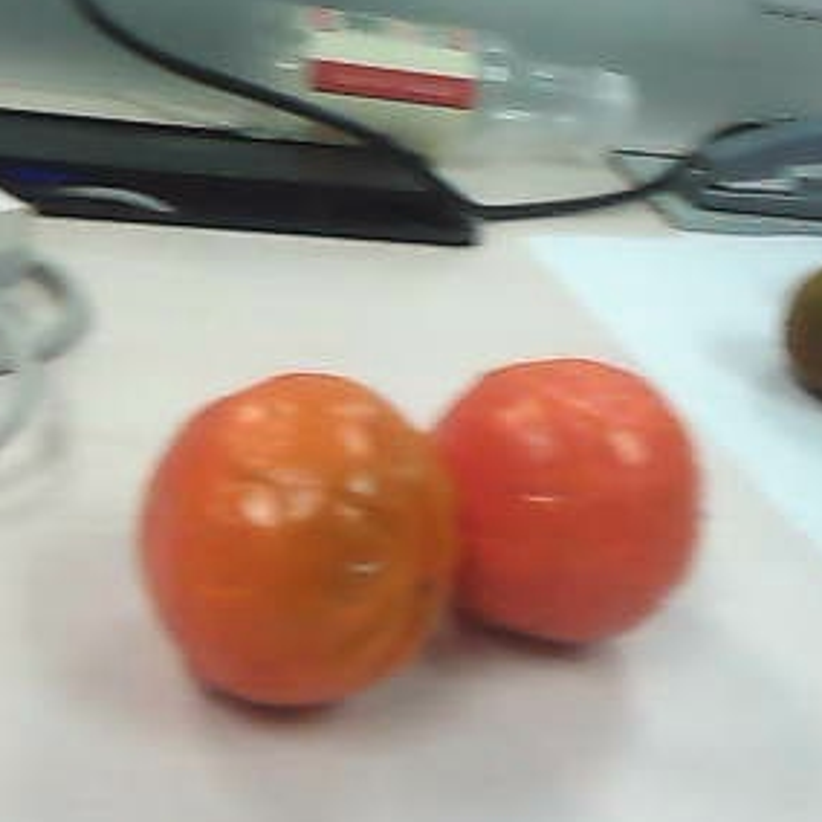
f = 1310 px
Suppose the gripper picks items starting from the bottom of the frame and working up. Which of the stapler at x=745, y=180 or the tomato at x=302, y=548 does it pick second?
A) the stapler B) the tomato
A) the stapler
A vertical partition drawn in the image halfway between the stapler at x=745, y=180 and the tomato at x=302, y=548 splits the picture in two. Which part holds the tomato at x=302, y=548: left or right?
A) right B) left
B) left
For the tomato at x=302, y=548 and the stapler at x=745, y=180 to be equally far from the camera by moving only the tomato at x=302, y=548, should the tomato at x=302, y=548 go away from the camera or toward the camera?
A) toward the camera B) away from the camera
B) away from the camera
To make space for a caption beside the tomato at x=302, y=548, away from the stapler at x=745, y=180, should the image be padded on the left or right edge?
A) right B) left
B) left
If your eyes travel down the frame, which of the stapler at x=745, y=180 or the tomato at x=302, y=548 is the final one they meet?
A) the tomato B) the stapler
A) the tomato
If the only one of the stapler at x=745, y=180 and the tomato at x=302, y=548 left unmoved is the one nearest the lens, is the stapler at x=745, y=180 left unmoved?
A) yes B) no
B) no
